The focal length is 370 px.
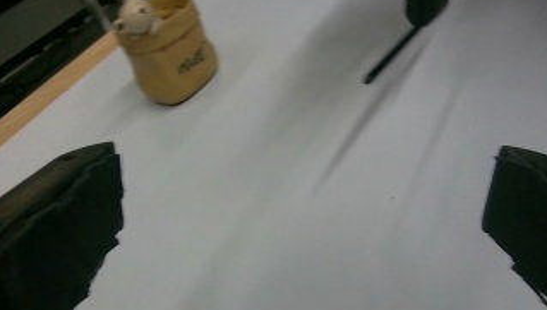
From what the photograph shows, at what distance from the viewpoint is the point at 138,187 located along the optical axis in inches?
11.74

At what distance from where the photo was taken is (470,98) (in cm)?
28.1

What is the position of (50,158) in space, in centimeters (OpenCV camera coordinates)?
(-21.4, 0.3, 35.2)

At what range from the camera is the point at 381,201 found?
241 mm

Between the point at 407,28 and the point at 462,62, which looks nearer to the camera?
the point at 462,62

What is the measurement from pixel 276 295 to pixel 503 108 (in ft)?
0.676

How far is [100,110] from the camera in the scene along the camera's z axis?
386 millimetres

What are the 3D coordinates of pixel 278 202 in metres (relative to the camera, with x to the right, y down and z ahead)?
(0.003, 0.033, 0.258)

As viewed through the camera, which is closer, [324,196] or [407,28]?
[324,196]

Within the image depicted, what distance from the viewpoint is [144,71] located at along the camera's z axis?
335 mm

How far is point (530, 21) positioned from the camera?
32.4cm

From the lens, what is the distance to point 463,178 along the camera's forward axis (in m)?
0.238

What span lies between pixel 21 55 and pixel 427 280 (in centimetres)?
218.5

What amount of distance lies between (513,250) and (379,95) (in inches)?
9.19

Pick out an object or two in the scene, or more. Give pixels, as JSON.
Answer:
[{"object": "rod", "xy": [381, 65]}]

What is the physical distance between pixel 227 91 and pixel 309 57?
0.087 m

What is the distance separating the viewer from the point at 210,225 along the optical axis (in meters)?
0.258

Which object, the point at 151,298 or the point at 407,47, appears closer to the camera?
the point at 151,298
